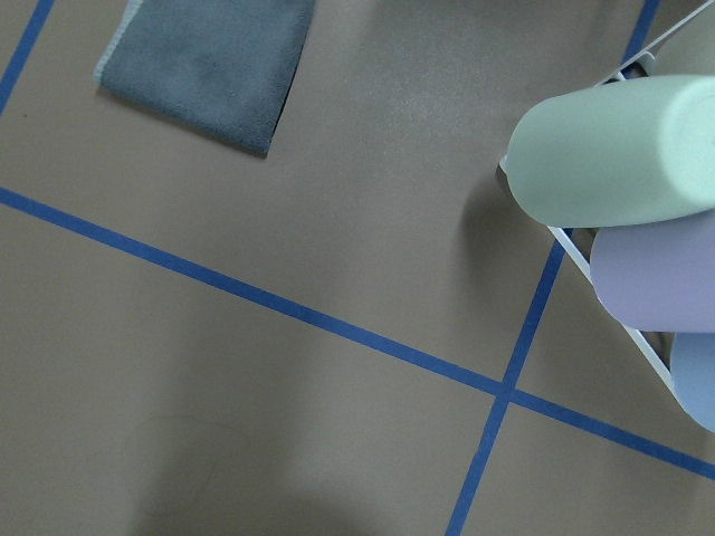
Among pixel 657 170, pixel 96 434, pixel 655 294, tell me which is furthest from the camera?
pixel 96 434

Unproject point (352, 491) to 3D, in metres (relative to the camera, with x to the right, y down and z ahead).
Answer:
(-0.004, 0.152, 0.348)

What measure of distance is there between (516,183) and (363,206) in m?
0.11

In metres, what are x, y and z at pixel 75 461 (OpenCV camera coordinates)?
(-0.188, 0.130, 0.342)

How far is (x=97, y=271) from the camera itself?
349mm

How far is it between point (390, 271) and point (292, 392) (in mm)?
106

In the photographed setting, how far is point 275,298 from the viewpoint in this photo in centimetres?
35.3

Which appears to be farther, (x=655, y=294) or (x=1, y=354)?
(x=1, y=354)

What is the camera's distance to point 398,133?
14.25 inches

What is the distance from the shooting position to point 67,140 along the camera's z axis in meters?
0.35

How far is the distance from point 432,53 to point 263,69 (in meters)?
0.12

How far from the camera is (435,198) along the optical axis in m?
0.36

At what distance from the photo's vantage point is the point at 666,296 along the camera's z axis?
0.840 ft

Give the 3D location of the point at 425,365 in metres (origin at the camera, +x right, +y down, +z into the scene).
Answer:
(0.045, 0.068, 0.355)

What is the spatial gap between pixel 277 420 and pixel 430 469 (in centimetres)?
10.9

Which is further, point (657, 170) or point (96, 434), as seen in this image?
point (96, 434)

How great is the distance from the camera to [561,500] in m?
0.35

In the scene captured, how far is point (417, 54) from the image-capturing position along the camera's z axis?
36.5cm

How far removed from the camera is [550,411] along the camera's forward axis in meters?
0.36

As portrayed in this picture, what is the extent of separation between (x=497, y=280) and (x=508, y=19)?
0.19m

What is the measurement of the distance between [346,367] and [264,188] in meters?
0.14

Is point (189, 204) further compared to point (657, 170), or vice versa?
point (189, 204)

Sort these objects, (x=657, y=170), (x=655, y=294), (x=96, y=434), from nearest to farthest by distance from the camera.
(x=657, y=170), (x=655, y=294), (x=96, y=434)
